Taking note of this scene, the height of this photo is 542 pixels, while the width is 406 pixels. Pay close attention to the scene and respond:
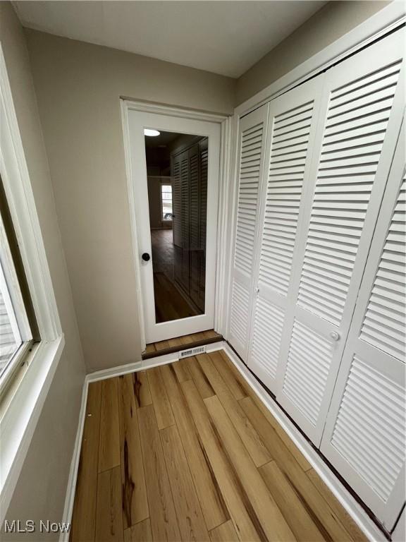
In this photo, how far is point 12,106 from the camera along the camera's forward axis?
34.1 inches

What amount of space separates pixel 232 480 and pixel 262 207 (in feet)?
5.23

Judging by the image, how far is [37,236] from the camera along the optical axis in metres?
1.00

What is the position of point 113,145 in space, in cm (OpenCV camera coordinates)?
(-57, -80, 137)

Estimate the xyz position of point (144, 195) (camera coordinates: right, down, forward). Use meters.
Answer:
(-0.46, -0.58, 1.66)

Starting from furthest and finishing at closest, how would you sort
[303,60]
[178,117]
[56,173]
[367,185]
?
[178,117] > [56,173] > [303,60] > [367,185]

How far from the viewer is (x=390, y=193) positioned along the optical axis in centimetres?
81

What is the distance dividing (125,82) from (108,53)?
0.49 ft

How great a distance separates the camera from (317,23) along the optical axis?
1015 mm

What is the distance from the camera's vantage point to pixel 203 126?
1678 millimetres

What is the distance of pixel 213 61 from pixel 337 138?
3.30 ft

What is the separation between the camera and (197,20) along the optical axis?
106cm

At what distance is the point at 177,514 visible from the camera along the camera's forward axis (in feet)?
3.35

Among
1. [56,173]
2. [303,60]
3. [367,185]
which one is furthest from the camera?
[56,173]

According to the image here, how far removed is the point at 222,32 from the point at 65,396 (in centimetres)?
212

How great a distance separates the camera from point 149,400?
1.59 metres

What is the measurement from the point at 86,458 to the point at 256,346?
1268mm

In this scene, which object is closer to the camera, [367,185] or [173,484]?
[367,185]

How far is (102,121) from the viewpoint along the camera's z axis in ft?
4.32

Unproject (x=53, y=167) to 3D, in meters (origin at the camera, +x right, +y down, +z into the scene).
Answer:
(-0.89, -0.62, 1.28)

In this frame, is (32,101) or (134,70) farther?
(134,70)

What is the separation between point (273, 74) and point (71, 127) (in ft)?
4.06

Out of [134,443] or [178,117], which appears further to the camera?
[178,117]
